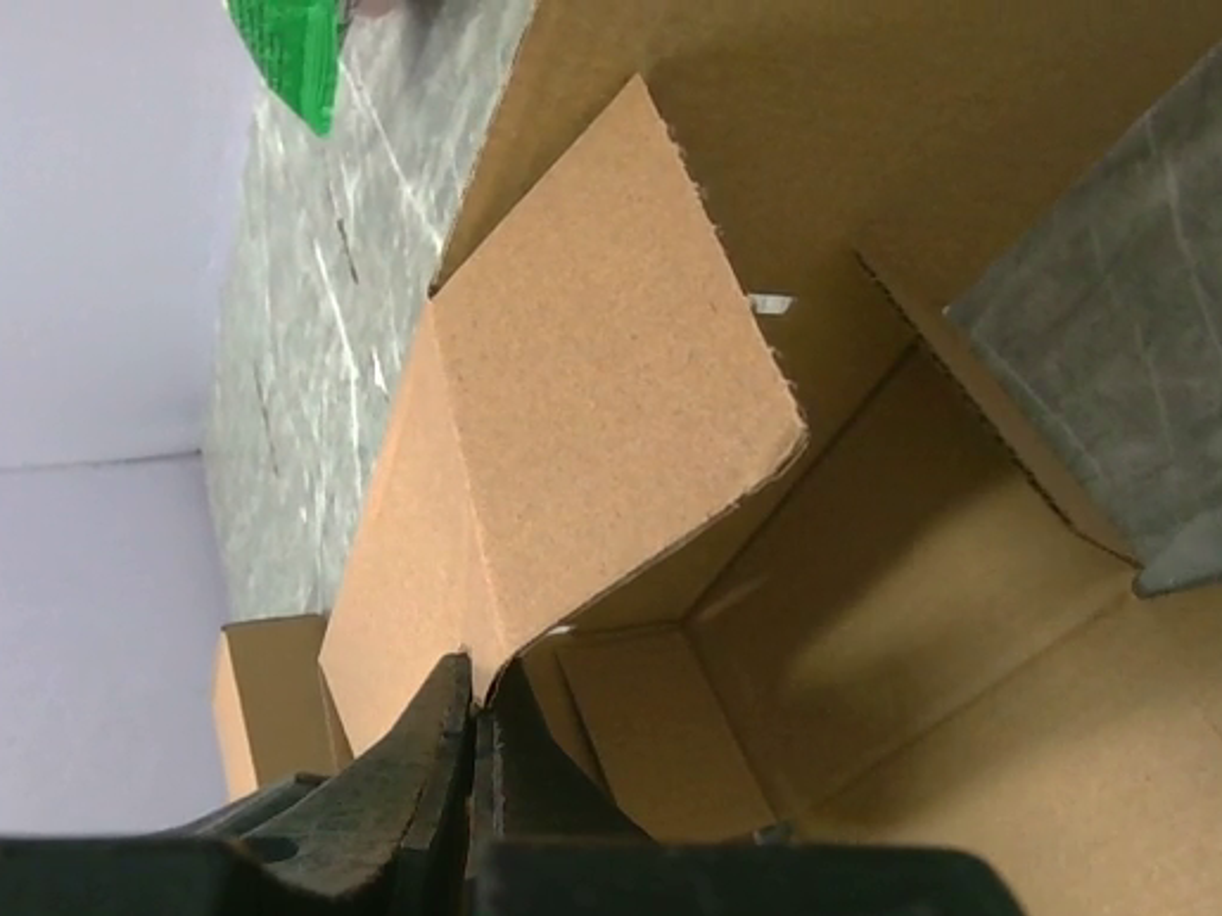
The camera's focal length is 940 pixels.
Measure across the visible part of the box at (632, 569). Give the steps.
Physical size: about 13.6 cm
Endpoints: (347, 569), (1130, 569)
Apparent size = 1130 - 347 = 783 px
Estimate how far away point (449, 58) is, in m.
0.350
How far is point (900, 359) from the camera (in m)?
0.177
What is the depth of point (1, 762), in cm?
80.0
